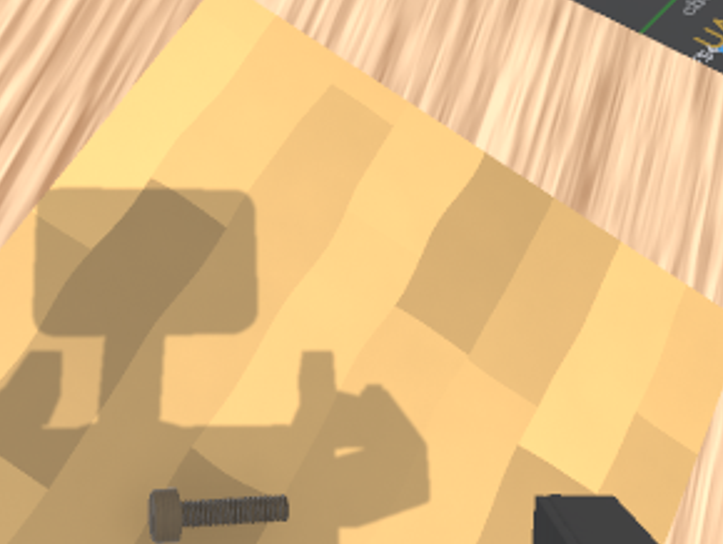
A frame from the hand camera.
1. Please report the distance between the lens and the bolt located at column 208, row 512.
roughly 30.9cm
2. Identify the one closer to the camera: pixel column 514, row 18 or pixel column 51, row 145.
pixel column 51, row 145
3. Please report the distance between the lens and pixel column 347, row 363.
roughly 35.3cm
4. Distance between the bolt located at column 208, row 512 and pixel column 417, row 143 please
roughly 15.7cm
5. Estimate depth: pixel column 365, row 390.
roughly 35.1cm
6. Please report the distance between the lens and pixel column 165, row 6.
roughly 38.3cm
7. What's the depth to pixel column 18, row 145?
roughly 34.4cm
